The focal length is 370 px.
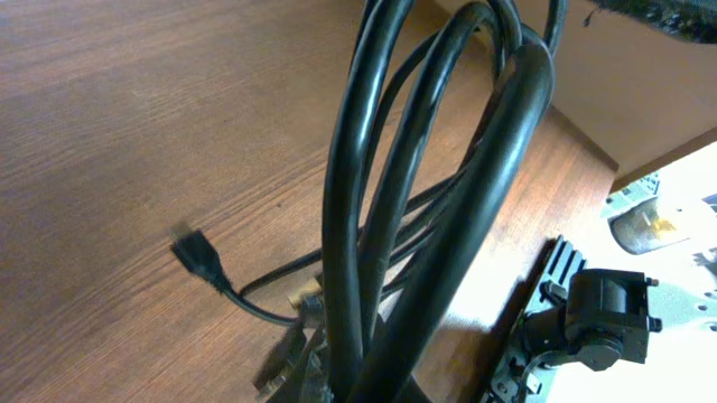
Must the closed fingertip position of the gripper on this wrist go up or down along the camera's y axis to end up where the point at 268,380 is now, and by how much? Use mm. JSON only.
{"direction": "down", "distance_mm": 139}

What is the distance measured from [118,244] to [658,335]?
0.517 metres

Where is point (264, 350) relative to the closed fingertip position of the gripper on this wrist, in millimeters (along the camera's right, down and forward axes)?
(-94, 115, 268)

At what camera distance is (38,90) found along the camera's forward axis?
1.344ft

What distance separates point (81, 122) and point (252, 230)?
22.9 centimetres

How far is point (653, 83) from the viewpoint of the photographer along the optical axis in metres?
0.684

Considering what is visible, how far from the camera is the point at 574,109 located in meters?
0.801

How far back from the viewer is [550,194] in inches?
26.04

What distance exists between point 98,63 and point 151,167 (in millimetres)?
169

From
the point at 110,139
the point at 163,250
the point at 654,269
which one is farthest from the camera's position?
the point at 654,269

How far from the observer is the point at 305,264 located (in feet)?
1.361

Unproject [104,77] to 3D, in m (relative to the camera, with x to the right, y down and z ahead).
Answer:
(-0.316, -0.154, 0.447)

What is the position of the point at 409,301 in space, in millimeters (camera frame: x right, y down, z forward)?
(8, 16, 58)

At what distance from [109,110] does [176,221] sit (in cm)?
16.7

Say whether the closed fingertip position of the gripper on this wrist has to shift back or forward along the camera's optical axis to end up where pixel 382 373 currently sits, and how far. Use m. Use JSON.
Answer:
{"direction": "back", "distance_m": 0.036}

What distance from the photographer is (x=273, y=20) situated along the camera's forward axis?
61.6 cm

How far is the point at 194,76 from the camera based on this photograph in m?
0.498

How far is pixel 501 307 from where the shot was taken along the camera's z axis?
0.496 m

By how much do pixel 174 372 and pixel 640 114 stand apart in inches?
35.40

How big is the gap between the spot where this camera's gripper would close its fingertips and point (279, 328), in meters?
0.311

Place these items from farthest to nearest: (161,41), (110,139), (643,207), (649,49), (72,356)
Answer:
(643,207) → (649,49) → (161,41) → (110,139) → (72,356)

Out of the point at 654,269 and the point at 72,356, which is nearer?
the point at 72,356

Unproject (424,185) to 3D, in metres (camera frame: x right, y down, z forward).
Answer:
(0.098, -0.026, 0.555)

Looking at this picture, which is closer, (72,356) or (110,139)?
(72,356)

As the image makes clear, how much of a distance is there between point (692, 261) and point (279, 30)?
101.41 inches

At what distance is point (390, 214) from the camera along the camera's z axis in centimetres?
8.3

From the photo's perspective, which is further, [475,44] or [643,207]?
[643,207]
